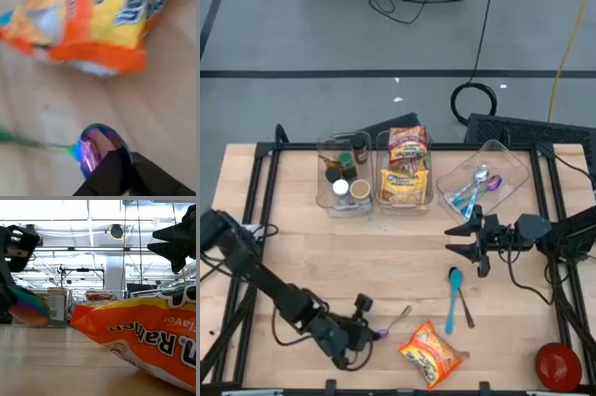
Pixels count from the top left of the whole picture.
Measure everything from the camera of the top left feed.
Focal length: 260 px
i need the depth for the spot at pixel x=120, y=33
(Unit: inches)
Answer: Approx. 5.8 inches.
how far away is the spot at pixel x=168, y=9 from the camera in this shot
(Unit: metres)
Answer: Approx. 0.176 metres.
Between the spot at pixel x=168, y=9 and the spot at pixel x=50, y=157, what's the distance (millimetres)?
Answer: Approx. 123 millimetres.
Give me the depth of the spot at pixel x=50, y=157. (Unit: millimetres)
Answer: Approx. 142 millimetres.
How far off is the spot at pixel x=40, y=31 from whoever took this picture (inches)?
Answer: Approx. 6.3 inches.
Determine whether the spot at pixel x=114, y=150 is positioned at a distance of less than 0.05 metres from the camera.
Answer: No.
